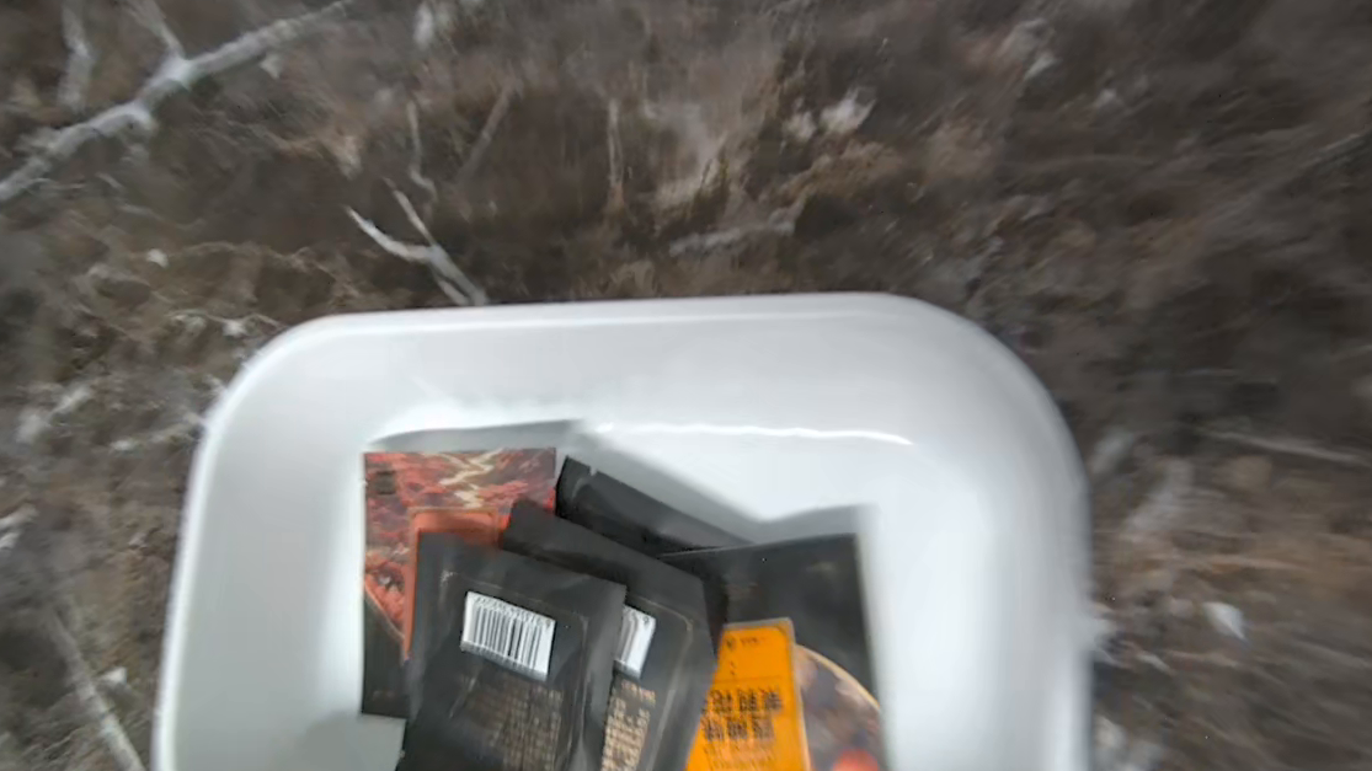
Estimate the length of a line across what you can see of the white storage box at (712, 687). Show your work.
Actual size ≈ 24.6 cm
Edges: (164, 664), (1088, 703)
Size in the image = √((1088 − 164)² + (703 − 664)²) = 925 px
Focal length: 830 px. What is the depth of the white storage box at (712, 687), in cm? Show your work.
Depth = focal length × actual size / size in the image = 830 × 24.6 / 925 = 22.1 cm
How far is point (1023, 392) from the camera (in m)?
0.178
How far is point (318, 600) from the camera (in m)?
0.295
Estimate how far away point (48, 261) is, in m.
0.398
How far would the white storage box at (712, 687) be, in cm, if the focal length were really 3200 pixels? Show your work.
Depth = focal length × actual size / size in the image = 3200 × 24.6 / 925 = 85.1 cm
